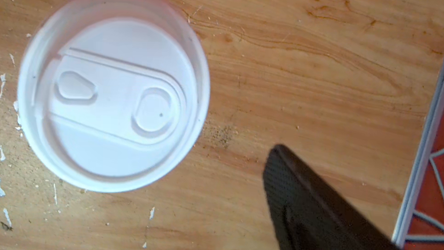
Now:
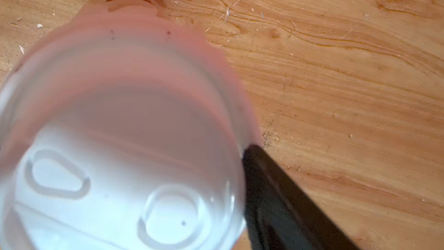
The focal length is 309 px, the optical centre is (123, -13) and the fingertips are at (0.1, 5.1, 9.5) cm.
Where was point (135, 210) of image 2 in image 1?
[129, 108]
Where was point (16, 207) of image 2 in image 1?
[49, 116]
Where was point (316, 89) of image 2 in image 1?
[265, 85]
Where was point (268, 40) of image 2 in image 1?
[223, 44]
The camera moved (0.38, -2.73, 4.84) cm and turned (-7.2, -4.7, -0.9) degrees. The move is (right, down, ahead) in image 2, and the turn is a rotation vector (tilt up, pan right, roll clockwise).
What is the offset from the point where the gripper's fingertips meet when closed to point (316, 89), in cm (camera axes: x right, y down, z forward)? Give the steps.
In image 1: (265, 85)
Lens distortion: small
Corrected for the turn = (265, 85) rotated by (7.2, 4.7, 0.9) degrees = (290, 49)
Shift in y = 49 - 89 = -40 px
Pixels from centre = 49 - (-13) = 62 px
Depth = (focal length * move down - pixels from centre * move ahead) / shift = (309 * (-2.73) - 62 * 4.84) / (-40) = (-843.57 - 300.08) / (-40) = -1143.65 / (-40) = 28.6 cm
Right of the camera ~ 18.0 cm
Down from the camera ~ 8.7 cm
From the fingertips = (right, down, depth) - fingertips = (18.0, 8.7, 28.6) - (0.1, 5.1, 9.5) = (17.9, 3.6, 19.1) cm
Would the fingertips close on that exact spot? no
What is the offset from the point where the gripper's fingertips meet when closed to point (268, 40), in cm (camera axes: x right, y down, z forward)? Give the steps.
In image 1: (223, 44)
Lens distortion: small
Corrected for the turn = (223, 44) rotated by (7.2, 4.7, 0.9) degrees = (249, 7)
Shift in y = 7 - 40 = -33 px
Pixels from centre = 7 - (-13) = 20 px
Depth = (focal length * move down - pixels from centre * move ahead) / shift = (309 * (-2.73) - 20 * 4.84) / (-33) = (-843.57 - 96.8) / (-33) = -940.37 / (-33) = 28.5 cm
Right of the camera ~ 13.4 cm
Down from the camera ~ 4.6 cm
From the fingertips = (right, down, depth) - fingertips = (13.4, 4.6, 28.5) - (0.1, 5.1, 9.5) = (13.3, -0.5, 19.0) cm
Would the fingertips close on that exact spot? no
